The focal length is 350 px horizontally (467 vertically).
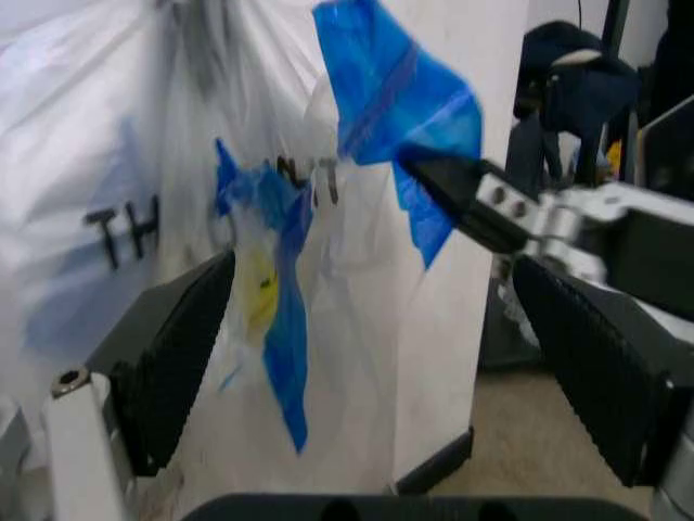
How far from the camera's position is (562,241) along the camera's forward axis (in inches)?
5.81

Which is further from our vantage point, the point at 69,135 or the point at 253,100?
the point at 253,100

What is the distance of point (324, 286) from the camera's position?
1.324ft

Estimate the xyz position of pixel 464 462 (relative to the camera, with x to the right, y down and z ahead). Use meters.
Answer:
(0.239, 0.298, 0.705)

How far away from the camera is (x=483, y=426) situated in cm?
79.1

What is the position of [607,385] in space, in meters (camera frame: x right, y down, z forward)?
(0.062, 0.022, 0.083)

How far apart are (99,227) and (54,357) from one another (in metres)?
0.07

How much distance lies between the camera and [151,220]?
0.25m

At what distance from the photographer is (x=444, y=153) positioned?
171 millimetres

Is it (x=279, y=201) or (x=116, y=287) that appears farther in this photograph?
(x=279, y=201)

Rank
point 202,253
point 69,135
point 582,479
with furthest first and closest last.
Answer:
point 582,479 > point 202,253 > point 69,135

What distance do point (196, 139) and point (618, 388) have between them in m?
0.30

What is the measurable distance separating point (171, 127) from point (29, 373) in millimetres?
150

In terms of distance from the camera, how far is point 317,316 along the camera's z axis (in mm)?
410

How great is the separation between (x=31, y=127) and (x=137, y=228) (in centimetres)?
6.9

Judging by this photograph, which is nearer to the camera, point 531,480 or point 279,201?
point 279,201

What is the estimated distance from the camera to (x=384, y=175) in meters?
0.45

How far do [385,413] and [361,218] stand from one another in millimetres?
241

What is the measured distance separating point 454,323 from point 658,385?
55.2 cm

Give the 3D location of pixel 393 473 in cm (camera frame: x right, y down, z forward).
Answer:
(8.0, 26.2, 58.7)

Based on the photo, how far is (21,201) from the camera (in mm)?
199

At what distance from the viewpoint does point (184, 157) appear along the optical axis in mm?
278

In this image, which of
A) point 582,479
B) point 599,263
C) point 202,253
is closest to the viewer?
point 599,263
